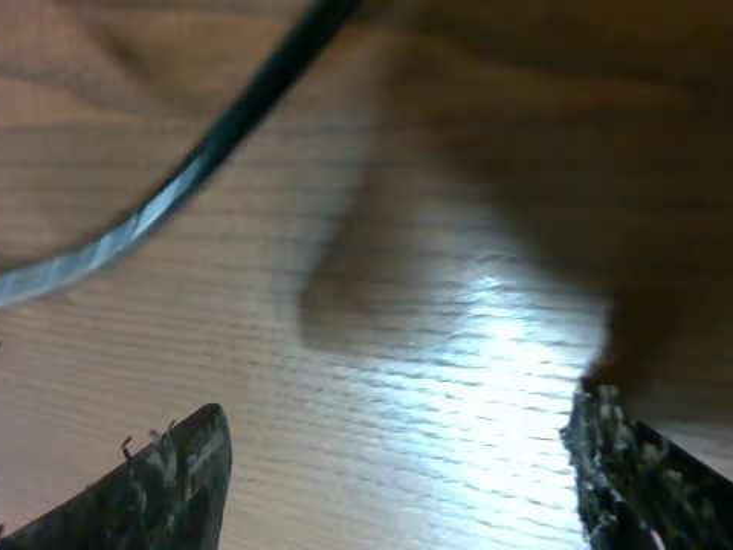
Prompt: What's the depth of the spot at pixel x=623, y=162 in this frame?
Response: 7.5 cm

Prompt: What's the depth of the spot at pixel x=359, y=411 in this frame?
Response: 11.5 cm

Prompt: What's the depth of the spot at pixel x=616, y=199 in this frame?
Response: 7.7 cm

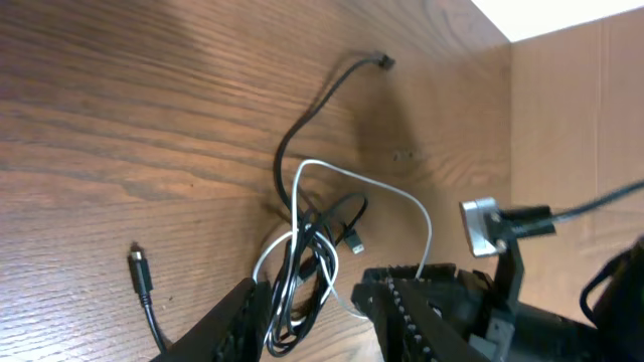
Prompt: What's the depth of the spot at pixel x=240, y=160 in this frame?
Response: 26.6 cm

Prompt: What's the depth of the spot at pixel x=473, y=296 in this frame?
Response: 21.6 cm

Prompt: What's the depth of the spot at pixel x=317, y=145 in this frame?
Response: 33.0 cm

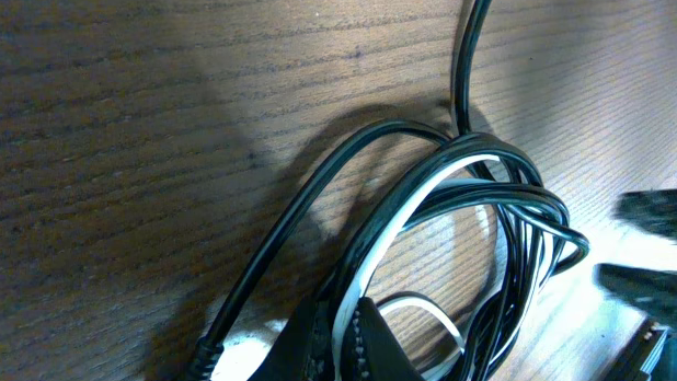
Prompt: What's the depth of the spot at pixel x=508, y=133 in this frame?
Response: 15.0 cm

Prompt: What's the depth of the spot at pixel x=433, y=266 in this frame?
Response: 14.0 cm

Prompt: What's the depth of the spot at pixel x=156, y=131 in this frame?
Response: 7.1 cm

